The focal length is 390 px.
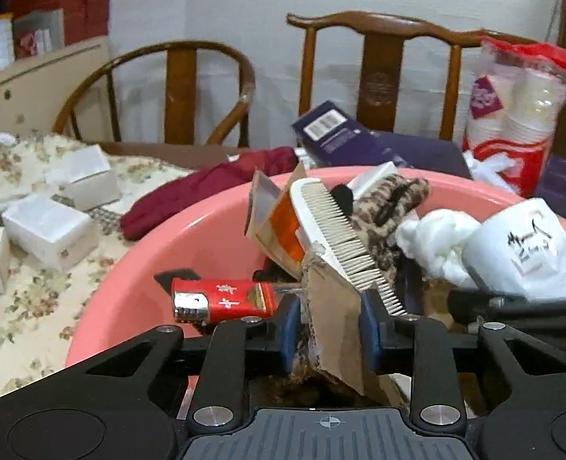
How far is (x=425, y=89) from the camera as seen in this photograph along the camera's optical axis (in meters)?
1.219

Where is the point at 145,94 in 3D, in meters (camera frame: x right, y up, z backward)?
(-0.544, 0.513, -1.369)

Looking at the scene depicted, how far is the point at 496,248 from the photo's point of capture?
16.8cm

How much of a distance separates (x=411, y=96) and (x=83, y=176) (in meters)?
1.135

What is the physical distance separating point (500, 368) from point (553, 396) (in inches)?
0.60

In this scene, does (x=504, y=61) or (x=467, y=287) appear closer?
(x=467, y=287)

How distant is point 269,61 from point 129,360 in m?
1.339

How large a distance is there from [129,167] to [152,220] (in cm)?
20.2

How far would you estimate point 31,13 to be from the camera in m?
0.891

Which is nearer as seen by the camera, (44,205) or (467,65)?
(44,205)

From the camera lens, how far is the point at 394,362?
9.7 centimetres

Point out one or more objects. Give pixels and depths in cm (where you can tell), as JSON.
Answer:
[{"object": "white comb", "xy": [343, 233], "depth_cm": 20.1}, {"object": "red lighter", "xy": [221, 300]}, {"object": "pink basin", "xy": [188, 233], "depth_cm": 24.8}, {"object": "leopard-print glove", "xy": [389, 197], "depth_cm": 23.1}, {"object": "floral cloth", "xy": [28, 305], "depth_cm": 32.0}]

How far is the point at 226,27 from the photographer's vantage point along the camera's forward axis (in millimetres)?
1238

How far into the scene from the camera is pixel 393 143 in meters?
0.439

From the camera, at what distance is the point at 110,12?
1.243m

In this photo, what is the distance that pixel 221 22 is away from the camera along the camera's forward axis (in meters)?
1.234

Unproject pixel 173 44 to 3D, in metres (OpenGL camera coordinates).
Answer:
(-0.403, 0.643, -1.213)

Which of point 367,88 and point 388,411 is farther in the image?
point 367,88
